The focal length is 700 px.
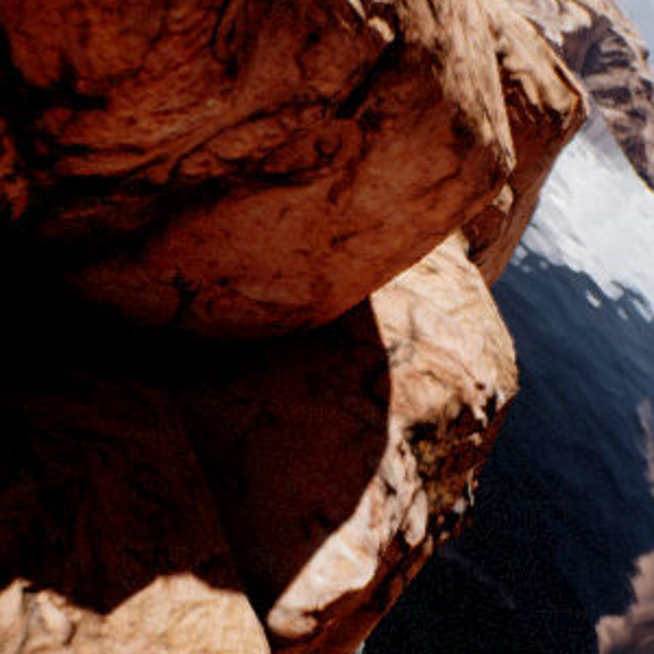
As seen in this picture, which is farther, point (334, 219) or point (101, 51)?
point (334, 219)

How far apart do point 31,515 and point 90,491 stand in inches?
53.6

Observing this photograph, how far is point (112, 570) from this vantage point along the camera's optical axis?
39.8 feet

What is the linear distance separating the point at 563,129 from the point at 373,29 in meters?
29.2

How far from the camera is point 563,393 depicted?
6128cm

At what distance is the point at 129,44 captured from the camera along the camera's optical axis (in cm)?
929

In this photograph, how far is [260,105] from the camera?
11654 mm

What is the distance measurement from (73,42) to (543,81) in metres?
32.5

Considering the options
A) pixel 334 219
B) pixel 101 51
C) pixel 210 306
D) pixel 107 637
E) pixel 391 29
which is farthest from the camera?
pixel 210 306

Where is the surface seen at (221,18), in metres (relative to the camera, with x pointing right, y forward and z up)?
(-1.38, 9.88, 4.15)

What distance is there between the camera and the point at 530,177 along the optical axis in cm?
3839

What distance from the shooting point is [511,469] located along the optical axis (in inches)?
1960

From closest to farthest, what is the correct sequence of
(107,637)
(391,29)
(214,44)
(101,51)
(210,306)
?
(101,51)
(214,44)
(107,637)
(391,29)
(210,306)

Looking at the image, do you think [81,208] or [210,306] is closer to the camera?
[81,208]

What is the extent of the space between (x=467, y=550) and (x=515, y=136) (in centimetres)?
2454

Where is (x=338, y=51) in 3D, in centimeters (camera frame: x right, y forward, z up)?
(25, 1165, 444)

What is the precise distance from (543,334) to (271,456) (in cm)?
5120

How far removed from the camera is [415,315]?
77.2 feet

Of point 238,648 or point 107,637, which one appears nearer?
point 107,637

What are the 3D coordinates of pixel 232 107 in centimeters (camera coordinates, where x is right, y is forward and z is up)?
(-139, 1105, 331)

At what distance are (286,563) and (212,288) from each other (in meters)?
7.13

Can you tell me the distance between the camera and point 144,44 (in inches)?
370

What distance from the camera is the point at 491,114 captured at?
17471 mm
